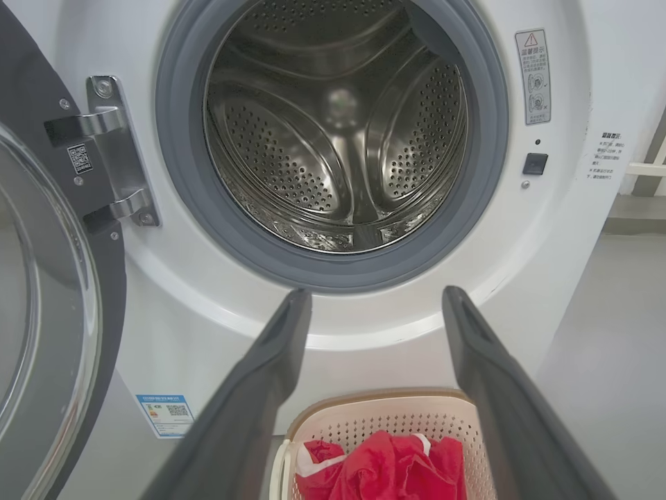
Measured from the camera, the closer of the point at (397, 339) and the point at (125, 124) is the point at (125, 124).
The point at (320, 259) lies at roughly 412 mm from the camera.
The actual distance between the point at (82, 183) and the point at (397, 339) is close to 340 mm.
